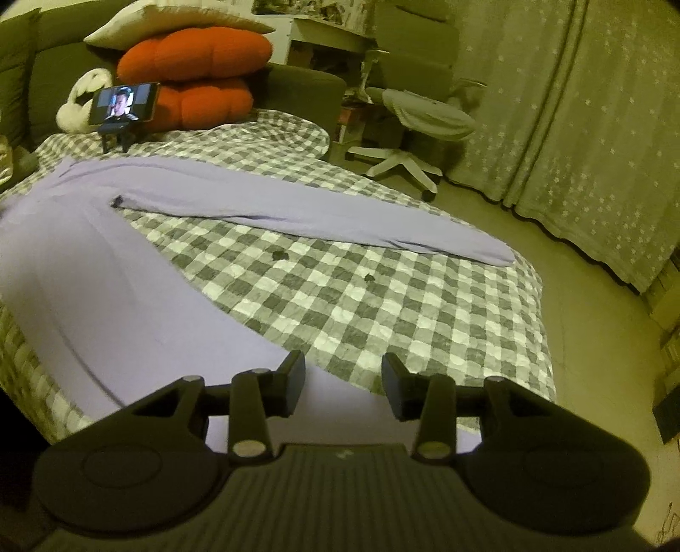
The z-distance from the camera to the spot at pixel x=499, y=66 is 1.280 m.
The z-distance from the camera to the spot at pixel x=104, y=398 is 0.151 m.
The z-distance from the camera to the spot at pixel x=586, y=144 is 1.216 m.
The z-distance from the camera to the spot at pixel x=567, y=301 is 1.125 m.
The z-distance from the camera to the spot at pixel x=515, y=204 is 1.631 m.
